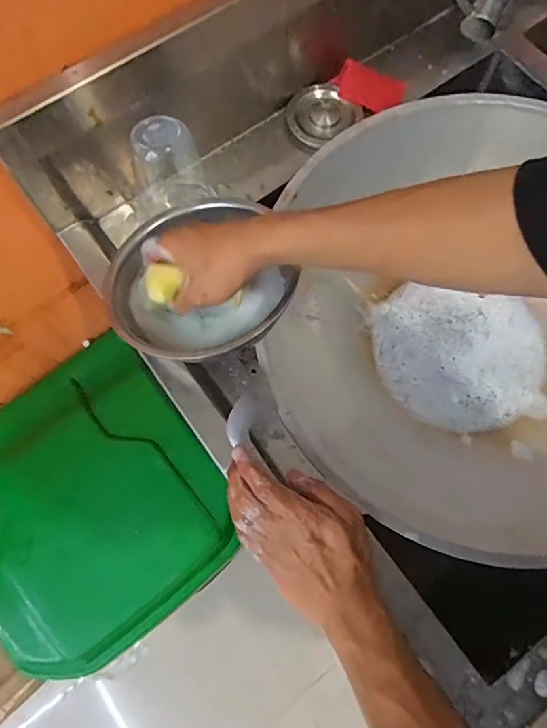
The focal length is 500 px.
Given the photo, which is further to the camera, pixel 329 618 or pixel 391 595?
pixel 391 595

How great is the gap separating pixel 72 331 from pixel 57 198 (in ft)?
0.960

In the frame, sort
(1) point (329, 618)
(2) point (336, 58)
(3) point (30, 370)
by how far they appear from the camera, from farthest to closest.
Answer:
1. (3) point (30, 370)
2. (2) point (336, 58)
3. (1) point (329, 618)

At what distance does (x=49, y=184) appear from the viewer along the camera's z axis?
513 mm

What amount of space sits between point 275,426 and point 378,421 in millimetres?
149

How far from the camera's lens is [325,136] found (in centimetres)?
59.2

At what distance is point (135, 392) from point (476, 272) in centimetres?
53.8

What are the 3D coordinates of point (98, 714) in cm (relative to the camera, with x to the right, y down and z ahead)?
(-57.8, 115.5, 166.0)

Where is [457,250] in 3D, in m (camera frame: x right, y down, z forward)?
(0.113, -0.070, 0.310)

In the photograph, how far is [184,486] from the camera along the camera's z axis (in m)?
0.707

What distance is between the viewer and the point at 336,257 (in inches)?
14.18

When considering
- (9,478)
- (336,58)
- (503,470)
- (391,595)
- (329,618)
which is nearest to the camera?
(329,618)

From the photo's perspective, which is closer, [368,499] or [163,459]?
[368,499]

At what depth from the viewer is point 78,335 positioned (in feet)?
2.603

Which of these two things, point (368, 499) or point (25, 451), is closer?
point (368, 499)

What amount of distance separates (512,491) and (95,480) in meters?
0.526

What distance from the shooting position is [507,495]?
1.731 ft

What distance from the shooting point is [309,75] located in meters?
0.627

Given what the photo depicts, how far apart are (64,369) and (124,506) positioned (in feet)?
0.827

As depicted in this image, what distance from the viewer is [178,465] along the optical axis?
71.1 cm

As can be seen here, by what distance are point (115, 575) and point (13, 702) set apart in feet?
2.942

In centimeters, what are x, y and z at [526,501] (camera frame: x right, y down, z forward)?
(26.2, 14.2, 52.2)

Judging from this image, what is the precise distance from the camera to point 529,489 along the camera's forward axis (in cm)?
53.8
